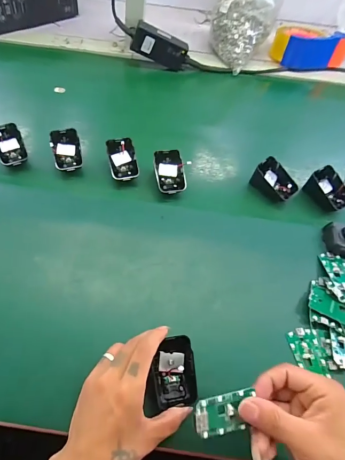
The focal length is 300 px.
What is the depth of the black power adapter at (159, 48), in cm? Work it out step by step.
Edges: (134, 33), (185, 60)
True size ~ 12.0 cm
Size in the image = sqrt((185 - 134)**2 + (60 - 33)**2) = 58 px
Distance = focal length * true size / size in the image = 300 * 12.0 / 58 = 62.1 cm
